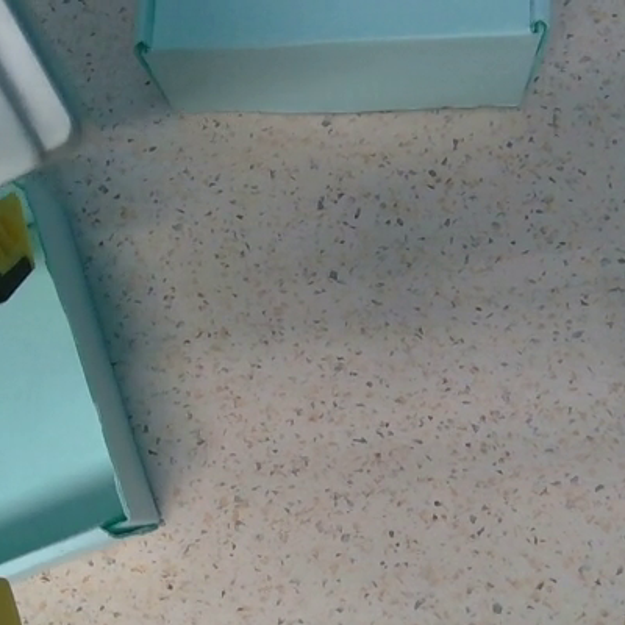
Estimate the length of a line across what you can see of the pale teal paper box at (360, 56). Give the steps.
Actual size ≈ 15.0 cm
Endpoints: (139, 56), (539, 56)
Size in the image = 539 − 139 = 400 px
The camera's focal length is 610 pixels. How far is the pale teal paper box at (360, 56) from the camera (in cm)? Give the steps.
Distance from the camera = focal length × actual size / size in the image = 610 × 15.0 / 400 = 22.9 cm
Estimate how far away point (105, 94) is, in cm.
27.8
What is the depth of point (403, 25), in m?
0.218
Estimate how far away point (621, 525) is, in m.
0.226
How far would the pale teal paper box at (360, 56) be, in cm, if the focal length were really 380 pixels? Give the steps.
Distance from the camera = focal length × actual size / size in the image = 380 × 15.0 / 400 = 14.2 cm
